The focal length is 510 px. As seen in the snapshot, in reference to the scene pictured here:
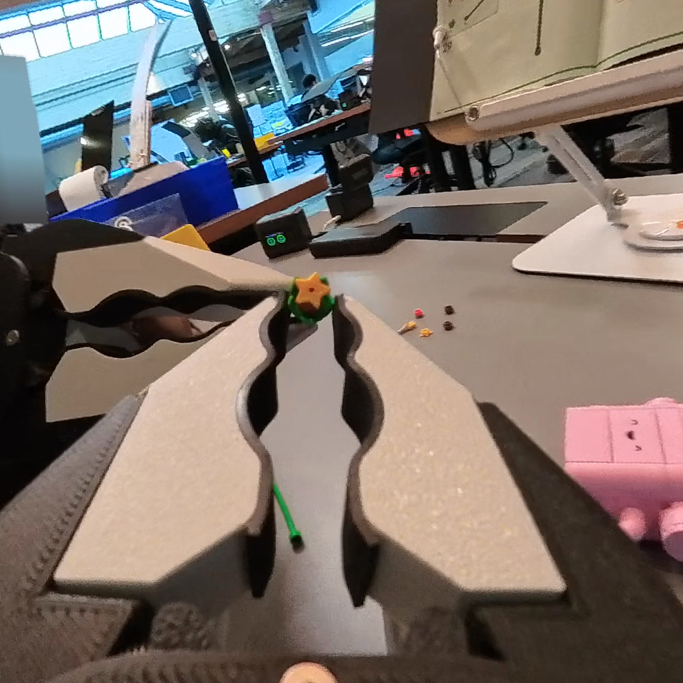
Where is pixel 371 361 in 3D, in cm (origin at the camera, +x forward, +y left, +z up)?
(10.5, -0.6, -0.4)

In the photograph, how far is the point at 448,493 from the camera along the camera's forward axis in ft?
0.252

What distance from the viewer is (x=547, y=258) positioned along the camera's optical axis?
45.6 centimetres

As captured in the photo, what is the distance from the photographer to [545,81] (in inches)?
13.76

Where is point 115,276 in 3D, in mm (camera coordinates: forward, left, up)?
(177, 81, 23)

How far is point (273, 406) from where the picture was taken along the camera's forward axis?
0.360 feet

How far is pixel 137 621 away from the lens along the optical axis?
59 mm

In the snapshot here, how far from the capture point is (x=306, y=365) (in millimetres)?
433

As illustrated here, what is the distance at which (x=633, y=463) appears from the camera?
19.1cm

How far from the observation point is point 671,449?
0.629ft

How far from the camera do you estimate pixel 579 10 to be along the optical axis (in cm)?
33.0
